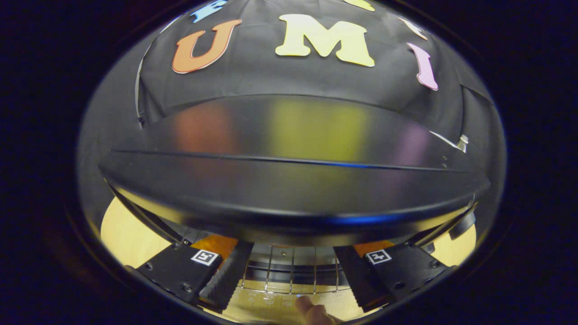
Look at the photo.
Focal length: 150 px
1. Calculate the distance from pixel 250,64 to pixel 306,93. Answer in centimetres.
22.3 cm
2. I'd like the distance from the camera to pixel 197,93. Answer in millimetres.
382 mm
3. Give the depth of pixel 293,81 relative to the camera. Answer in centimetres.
38.8 cm
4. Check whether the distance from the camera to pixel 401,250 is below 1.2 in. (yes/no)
no
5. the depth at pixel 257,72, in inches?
14.4 in
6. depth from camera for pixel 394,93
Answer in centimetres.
38.2 cm
